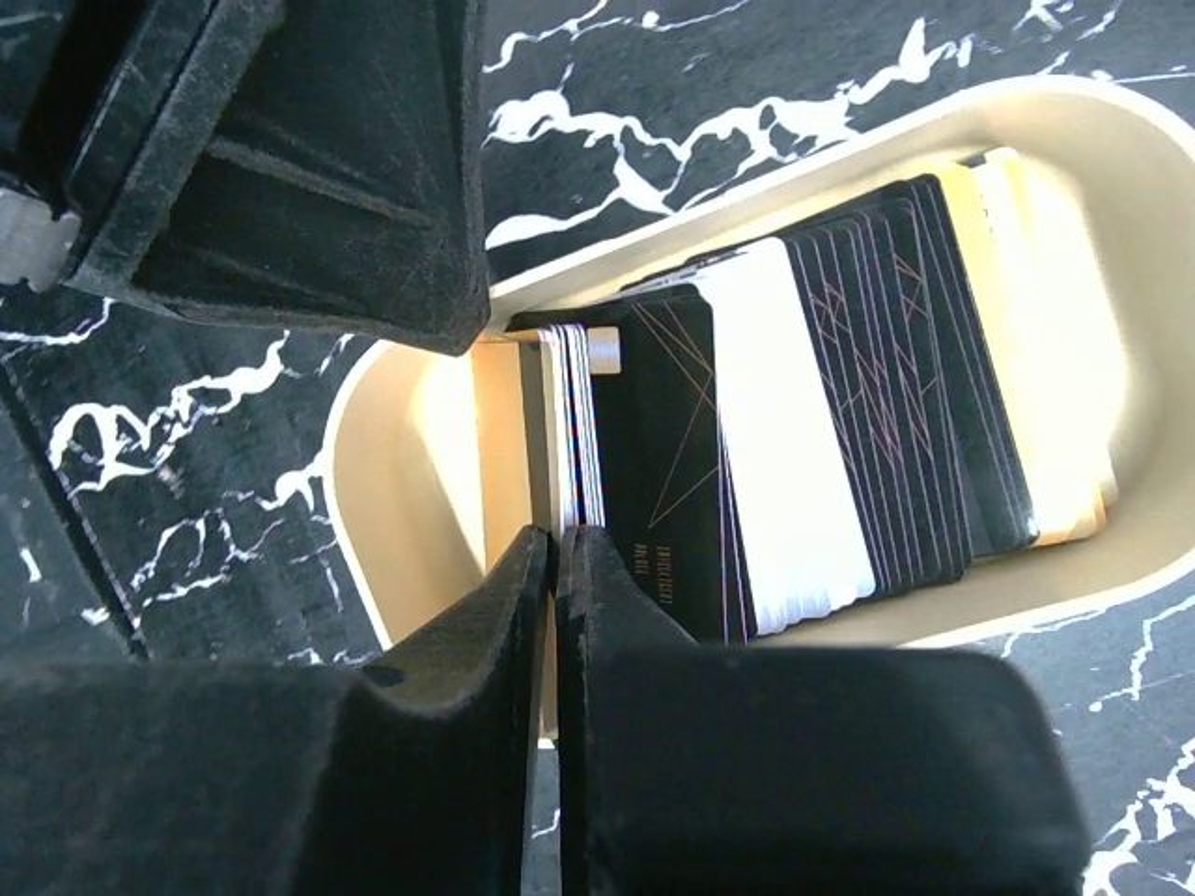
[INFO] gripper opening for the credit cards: 85 millimeters
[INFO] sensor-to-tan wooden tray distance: 191 millimeters
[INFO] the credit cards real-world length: 119 millimeters
